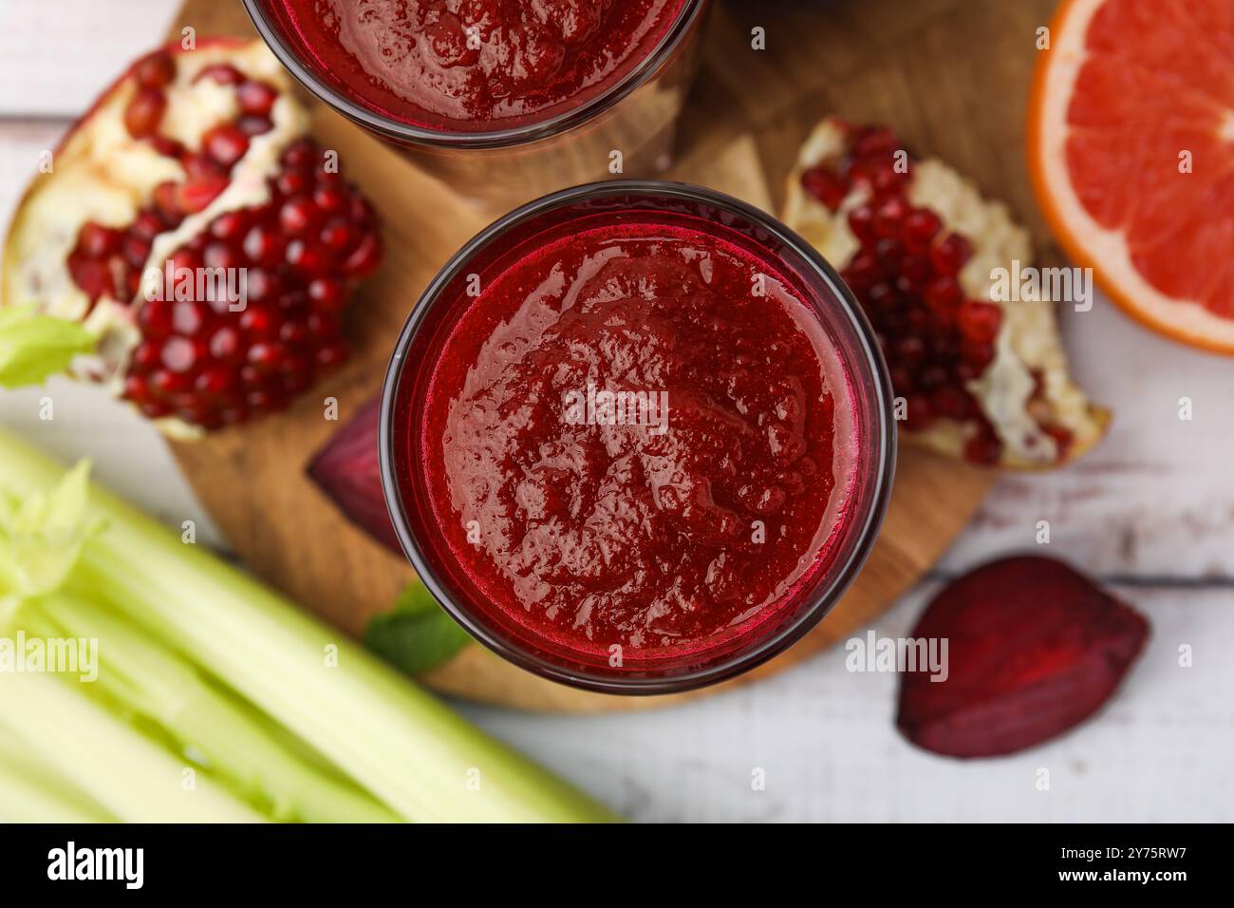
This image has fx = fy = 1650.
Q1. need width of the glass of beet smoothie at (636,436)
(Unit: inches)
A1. My estimate is 3 in.

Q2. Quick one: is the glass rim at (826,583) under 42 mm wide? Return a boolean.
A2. false

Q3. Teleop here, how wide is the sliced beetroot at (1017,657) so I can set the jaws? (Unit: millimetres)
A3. Roughly 36 mm.

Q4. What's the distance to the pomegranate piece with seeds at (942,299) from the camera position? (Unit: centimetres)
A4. Around 30 cm.

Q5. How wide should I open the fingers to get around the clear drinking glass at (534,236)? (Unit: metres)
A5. The clear drinking glass at (534,236): about 0.08 m.

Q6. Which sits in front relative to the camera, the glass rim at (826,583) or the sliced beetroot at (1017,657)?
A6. Pretty sure it's the glass rim.

